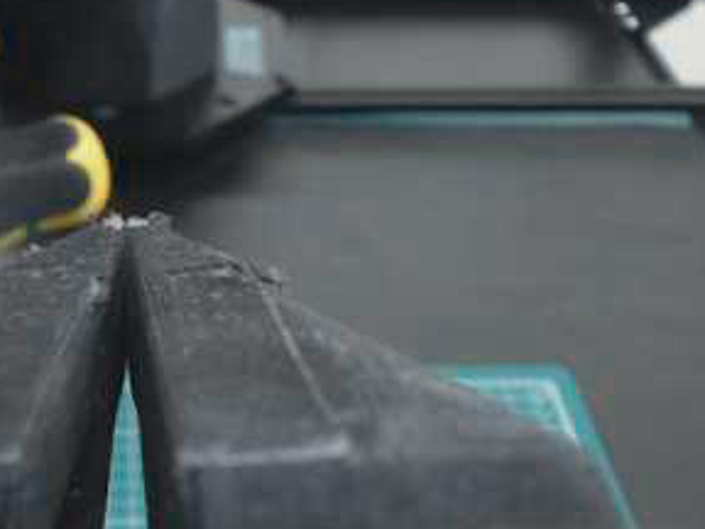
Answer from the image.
From where this photo was taken, how far away is pixel (432, 170)? Reply in plain English. Answer: Measured from the camera, pixel (432, 170) is 75.1 cm away.
What's the distance to pixel (566, 165) from the camera position? Reply in plain English. Answer: From the lens, pixel (566, 165) is about 76.6 cm away.
What's the depth to pixel (211, 126)? Reply in plain English. Answer: The distance from the camera to pixel (211, 126) is 72.7 cm.
How much farther away does pixel (569, 116) sit than pixel (657, 424)? Reply in plain English. Answer: The range offset of pixel (569, 116) beyond pixel (657, 424) is 69.6 cm.
Check whether the distance from the camera to pixel (451, 57) exceeds 42 cm. Answer: Yes.
Give me the depth of pixel (62, 187). Reply in plain English. Answer: The distance between the lens and pixel (62, 187) is 39.3 cm.
